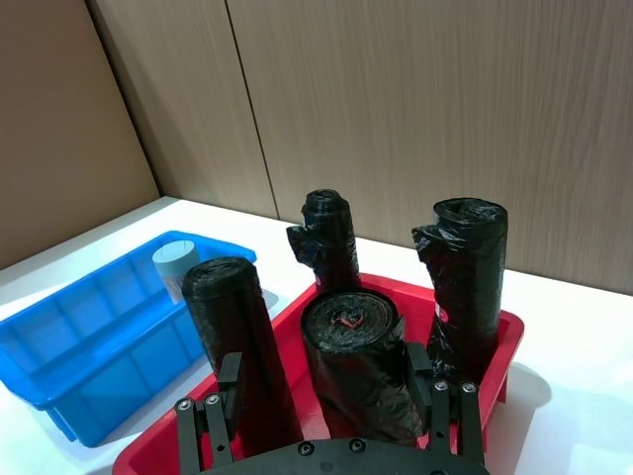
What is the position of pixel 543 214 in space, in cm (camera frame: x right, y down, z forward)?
(23.5, -2.5, 39.8)

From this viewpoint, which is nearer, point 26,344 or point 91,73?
point 26,344

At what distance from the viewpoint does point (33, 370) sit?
42.5cm

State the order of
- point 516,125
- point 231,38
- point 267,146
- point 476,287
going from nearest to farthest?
point 476,287 < point 516,125 < point 231,38 < point 267,146

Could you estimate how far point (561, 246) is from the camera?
0.402 m

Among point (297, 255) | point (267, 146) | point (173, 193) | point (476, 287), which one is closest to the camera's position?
point (476, 287)

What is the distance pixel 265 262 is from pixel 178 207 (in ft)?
1.176

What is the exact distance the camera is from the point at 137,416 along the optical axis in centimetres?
35.6

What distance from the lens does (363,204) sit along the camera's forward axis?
0.550m

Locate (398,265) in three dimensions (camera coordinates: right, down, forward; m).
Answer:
(0.107, 0.036, 0.503)

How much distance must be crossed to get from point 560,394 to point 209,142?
640 mm

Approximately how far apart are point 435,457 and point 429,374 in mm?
38

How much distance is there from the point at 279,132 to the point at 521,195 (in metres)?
0.347

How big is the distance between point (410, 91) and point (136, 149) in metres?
0.662

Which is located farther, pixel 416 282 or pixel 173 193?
pixel 173 193

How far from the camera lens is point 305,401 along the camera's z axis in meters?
0.335

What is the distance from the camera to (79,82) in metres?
0.747

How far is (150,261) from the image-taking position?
20.52 inches

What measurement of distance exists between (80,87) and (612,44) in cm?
83.3

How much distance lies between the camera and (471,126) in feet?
1.320

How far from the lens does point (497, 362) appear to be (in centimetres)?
25.3

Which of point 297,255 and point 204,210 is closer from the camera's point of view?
point 297,255

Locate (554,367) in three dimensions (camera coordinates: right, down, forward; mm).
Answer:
(202, 109, 326)
